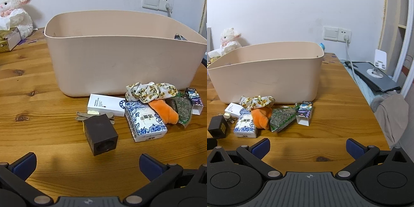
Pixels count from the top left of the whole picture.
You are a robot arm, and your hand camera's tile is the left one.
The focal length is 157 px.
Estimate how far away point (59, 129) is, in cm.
23.4
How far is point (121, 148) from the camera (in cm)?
20.8
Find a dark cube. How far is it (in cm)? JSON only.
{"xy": [101, 134], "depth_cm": 18.8}
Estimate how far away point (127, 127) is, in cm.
23.1
